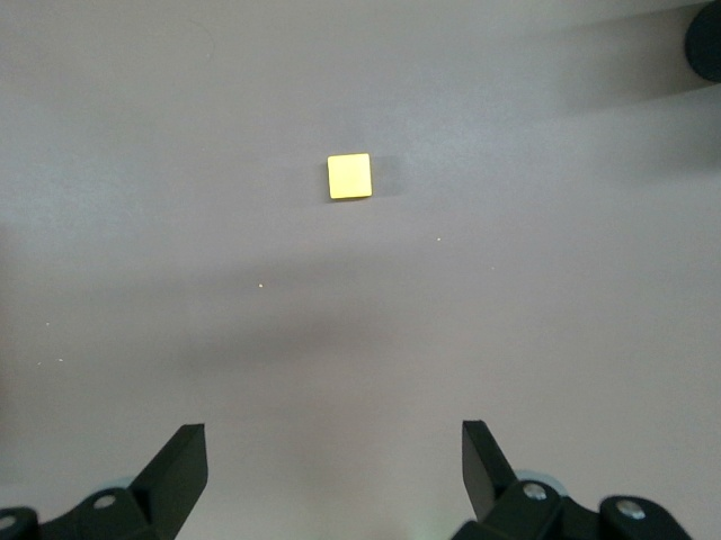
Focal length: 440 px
Operator: please estimate depth for the spot at pixel <144, 73>
Robot: ~0.551 m
Operator: Can you estimate how far the spot at pixel <347, 480> is from the spot at pixel <26, 281>?
Robot: ~0.538 m
Operator: Of the spot at pixel <630, 248> and the spot at pixel <252, 522>, is the latter farther from the camera?
Robot: yes
Operator: What's the depth of the spot at pixel <347, 480> in this frame?
Robot: ~0.641 m
Operator: Find the real distance, not the image one, between the spot at pixel <630, 248> and the spot at pixel <670, 280>.
Robot: ~0.072 m
Operator: So is the spot at pixel <670, 280> further from the camera than 0.35 m, would you say?
Robot: yes
Operator: How far into the scene is the spot at pixel <26, 281>, counting from the camera?
Robot: ~0.605 m
Operator: what is distance of the spot at pixel <557, 459> to the camera
Robot: ~0.622 m
